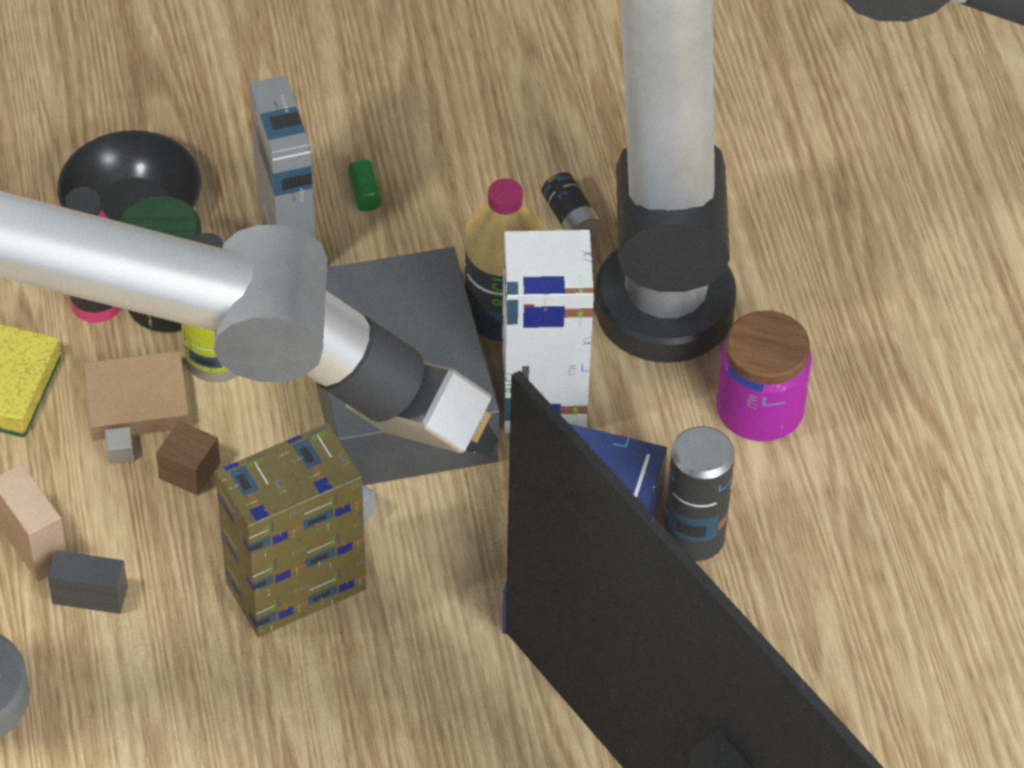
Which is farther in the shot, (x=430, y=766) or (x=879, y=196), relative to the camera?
(x=879, y=196)

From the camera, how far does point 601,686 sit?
8.588 ft

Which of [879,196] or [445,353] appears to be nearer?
[445,353]

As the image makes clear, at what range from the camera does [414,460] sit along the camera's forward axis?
290.3cm

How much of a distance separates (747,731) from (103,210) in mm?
961

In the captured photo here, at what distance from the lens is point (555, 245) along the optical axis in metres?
2.82

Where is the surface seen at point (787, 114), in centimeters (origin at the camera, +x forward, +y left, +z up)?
(317.6, -26.1, 25.5)

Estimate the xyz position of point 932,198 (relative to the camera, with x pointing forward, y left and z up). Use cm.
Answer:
(311.7, -39.0, 17.2)

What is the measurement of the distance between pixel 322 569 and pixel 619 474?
26.6cm

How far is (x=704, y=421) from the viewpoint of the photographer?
2.96 metres

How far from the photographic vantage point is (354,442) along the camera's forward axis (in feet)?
9.39

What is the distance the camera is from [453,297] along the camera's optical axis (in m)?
2.94

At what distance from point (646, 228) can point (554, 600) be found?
1.311ft

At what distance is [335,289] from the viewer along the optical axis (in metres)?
2.95

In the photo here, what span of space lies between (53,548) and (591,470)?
61.4 cm

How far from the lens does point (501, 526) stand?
2895 millimetres
